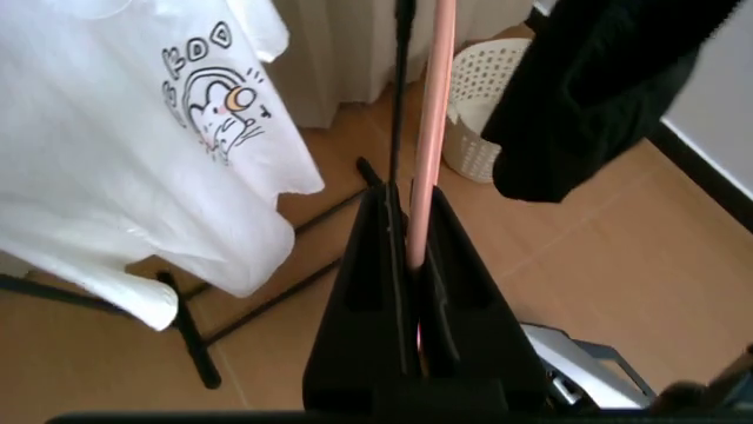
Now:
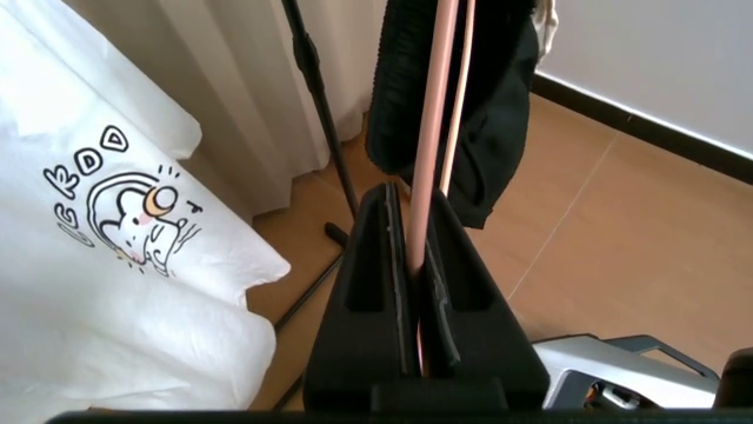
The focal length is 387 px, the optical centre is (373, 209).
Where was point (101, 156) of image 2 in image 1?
[208, 47]
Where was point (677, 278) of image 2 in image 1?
[660, 310]
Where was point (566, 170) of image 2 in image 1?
[602, 179]
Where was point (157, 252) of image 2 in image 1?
[223, 141]
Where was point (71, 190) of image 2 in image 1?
[177, 71]
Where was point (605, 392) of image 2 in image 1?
[555, 381]
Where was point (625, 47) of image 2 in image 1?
[713, 77]
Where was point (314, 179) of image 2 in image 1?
[361, 112]
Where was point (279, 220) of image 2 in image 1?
[318, 138]
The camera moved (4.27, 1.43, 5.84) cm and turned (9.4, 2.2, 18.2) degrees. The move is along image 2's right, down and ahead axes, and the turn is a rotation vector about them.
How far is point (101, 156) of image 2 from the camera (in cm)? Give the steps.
Same point in image 1: (208, 47)
Lens distortion: small
With the camera's turn undone = (208, 47) rotated by (-9.4, -2.2, -18.2) degrees = (166, 173)
Disparity in x = 166 - 101 = 65 px
Pixels from centre = 166 - 373 = -207 px
Depth = (focal length * move right - pixels from centre * move ahead) / disparity = (387 * 4.27 - (-207) * 5.84) / 65 = (1652.49 - (-1208.88)) / 65 = 2861.37 / 65 = 44.0 cm
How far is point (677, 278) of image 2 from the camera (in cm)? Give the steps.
Same point in image 1: (660, 310)
Lens distortion: small
With the camera's turn undone = (660, 310) rotated by (-9.4, -2.2, -18.2) degrees = (675, 280)
Disparity in x = 675 - 677 = -2 px, too small to triangulate
Estimated depth ~ 112.5 cm
